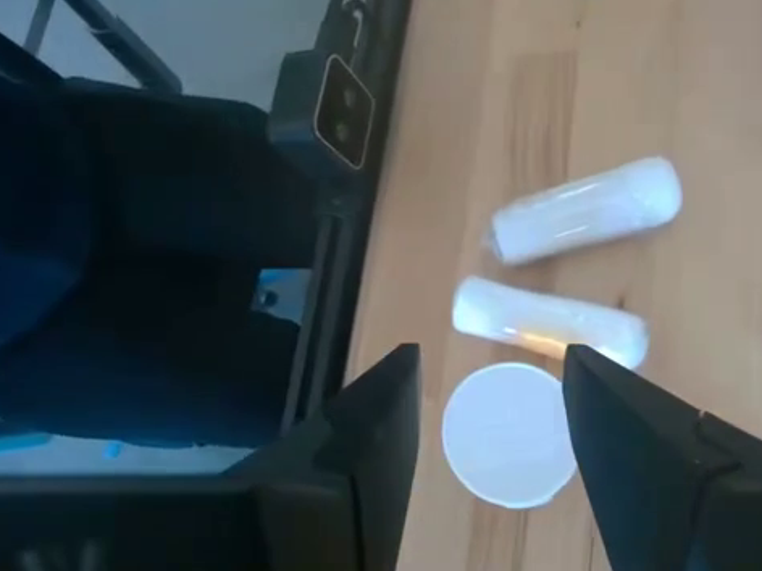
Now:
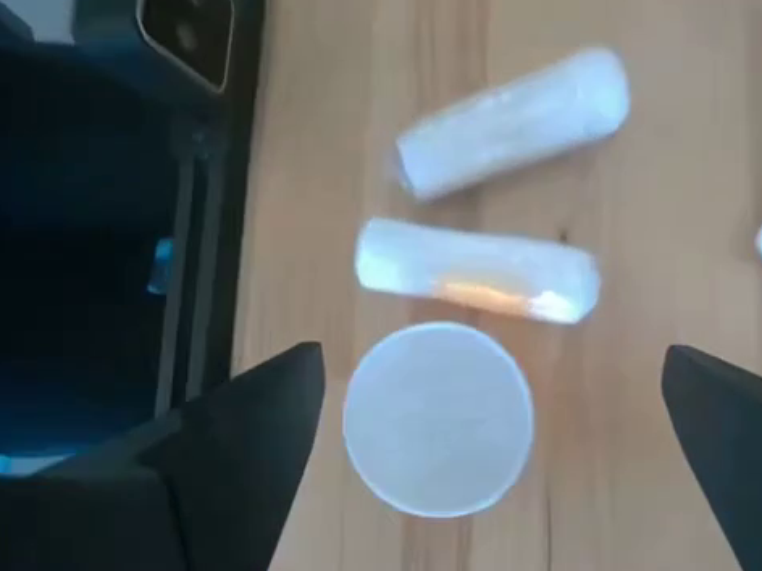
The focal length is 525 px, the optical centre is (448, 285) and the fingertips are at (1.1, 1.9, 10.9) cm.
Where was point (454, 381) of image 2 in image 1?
[525, 407]
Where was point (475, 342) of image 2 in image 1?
[543, 381]
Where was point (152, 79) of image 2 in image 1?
[314, 161]
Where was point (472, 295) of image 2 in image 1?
[542, 344]
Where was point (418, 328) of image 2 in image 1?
[499, 366]
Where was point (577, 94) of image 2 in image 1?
[634, 194]
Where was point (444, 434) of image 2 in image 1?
[514, 446]
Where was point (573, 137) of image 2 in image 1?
[633, 226]
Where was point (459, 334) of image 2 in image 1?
[532, 374]
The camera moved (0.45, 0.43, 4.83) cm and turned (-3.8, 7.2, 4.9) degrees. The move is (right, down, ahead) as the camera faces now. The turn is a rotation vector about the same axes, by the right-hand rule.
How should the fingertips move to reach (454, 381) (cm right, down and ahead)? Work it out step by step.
Match in image 1: (525, 407)
Lens distortion: small
Corrected for the turn = (525, 407) rotated by (3.8, -7.2, -4.9) degrees = (466, 366)
Disparity in y = 366 - 381 = -15 px
Pixels from centre = 366 - 285 = 81 px
Depth = (focal length * move down - pixels from centre * move ahead) / disparity = (525 * 0.43 - 81 * 4.83) / (-15) = (225.75 - 391.23) / (-15) = -165.48 / (-15) = 11.0 cm
Right of the camera = (x - centre x) * depth / focal length = (454 - 448) * 11.0 / 525 = 0.1 cm
Down from the camera = (y - centre y) * depth / focal length = (381 - 285) * 11.0 / 525 = 2.0 cm
Offset = (right, down, depth) - fingertips = (0.1, 2.0, 11.0) - (1.1, 1.9, 10.9) = (-1.0, 0.1, 0.1) cm
Between the fingers? yes
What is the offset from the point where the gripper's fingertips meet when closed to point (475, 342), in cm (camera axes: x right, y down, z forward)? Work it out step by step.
Match in image 1: (543, 381)
Lens distortion: small
Corrected for the turn = (543, 381) rotated by (3.8, -7.2, -4.9) degrees = (482, 339)
Disparity in x = 482 - 475 = 7 px, too small to triangulate
Depth: about 11.5 cm
Right of the camera = (x - centre x) * depth / focal length = (475 - 448) * 11.5 / 525 = 0.6 cm
Down from the camera = (y - centre y) * depth / focal length = (342 - 285) * 11.5 / 525 = 1.2 cm
Offset = (right, down, depth) - fingertips = (0.6, 1.2, 11.5) - (1.1, 1.9, 10.9) = (-0.5, -0.7, 0.6) cm
Between the fingers? maybe
